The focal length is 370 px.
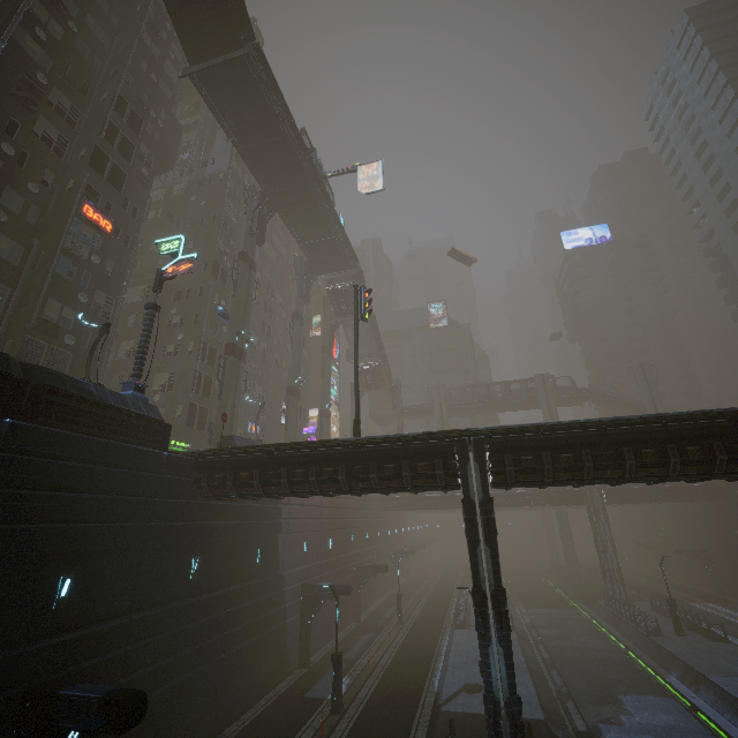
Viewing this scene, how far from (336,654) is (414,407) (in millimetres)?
46879

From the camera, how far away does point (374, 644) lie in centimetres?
2902

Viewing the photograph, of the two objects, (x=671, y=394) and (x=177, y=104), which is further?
(x=671, y=394)

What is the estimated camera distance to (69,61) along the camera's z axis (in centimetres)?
2609

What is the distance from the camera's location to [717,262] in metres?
57.2

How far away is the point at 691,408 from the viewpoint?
209 feet

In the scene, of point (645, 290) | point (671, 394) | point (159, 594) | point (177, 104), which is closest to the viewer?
point (159, 594)

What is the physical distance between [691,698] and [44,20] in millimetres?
55148

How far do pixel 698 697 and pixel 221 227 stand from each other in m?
50.6

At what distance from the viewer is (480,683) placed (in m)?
21.7

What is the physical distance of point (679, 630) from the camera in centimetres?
2906

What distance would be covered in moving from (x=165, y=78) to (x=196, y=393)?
30.7m

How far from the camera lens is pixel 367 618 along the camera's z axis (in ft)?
120

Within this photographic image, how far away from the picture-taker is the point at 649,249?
253 ft

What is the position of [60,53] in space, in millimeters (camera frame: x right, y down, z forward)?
(-19971, -20419, 23891)

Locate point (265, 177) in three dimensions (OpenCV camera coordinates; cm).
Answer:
(-942, -1753, 3369)

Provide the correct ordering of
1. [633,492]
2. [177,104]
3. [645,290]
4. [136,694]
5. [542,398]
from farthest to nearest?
[645,290] → [542,398] → [633,492] → [177,104] → [136,694]

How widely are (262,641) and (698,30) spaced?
9409 cm

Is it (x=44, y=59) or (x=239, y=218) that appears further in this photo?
(x=239, y=218)

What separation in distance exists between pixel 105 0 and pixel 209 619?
45572 millimetres

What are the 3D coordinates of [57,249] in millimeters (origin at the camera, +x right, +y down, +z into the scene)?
(-18769, -7181, 22203)

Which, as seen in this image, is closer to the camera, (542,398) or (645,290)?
(542,398)

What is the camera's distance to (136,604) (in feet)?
45.7
